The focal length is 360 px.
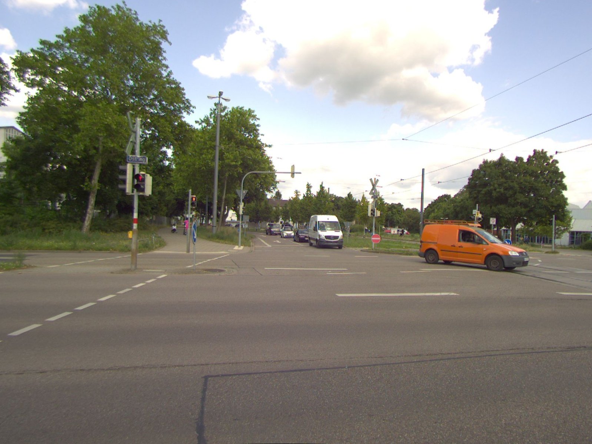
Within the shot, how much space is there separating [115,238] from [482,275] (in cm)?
1938

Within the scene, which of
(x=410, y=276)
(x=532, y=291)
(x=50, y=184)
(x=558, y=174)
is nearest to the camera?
(x=532, y=291)

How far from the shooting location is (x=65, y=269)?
31.0 feet

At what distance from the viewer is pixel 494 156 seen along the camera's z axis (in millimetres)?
51953

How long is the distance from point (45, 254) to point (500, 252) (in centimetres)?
1816

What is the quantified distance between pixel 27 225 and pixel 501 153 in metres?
56.3

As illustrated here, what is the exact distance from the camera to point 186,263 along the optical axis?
1206cm

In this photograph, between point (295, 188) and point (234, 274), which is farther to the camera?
point (295, 188)

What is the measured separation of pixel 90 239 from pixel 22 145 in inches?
538

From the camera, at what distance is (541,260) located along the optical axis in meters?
19.9

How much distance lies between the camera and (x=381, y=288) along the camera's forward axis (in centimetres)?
862

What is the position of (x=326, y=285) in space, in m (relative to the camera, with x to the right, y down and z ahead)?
(0.73, 1.48, 8.84)

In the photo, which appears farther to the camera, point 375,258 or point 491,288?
point 375,258

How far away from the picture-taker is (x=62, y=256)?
13.4 m

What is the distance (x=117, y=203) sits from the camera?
35769mm

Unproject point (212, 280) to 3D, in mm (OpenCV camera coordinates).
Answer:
(-2072, 1394, 9015)

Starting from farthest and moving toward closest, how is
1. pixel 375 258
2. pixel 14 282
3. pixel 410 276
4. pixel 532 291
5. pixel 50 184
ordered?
pixel 50 184 > pixel 375 258 > pixel 410 276 > pixel 532 291 > pixel 14 282

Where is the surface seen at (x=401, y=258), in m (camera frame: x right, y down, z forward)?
(5.02, 1.68, 17.55)

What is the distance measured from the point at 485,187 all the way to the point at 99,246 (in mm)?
49082

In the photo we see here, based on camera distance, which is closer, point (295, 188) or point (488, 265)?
point (488, 265)

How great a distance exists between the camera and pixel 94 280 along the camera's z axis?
824cm

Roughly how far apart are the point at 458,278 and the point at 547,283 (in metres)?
2.40

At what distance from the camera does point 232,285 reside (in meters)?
8.35
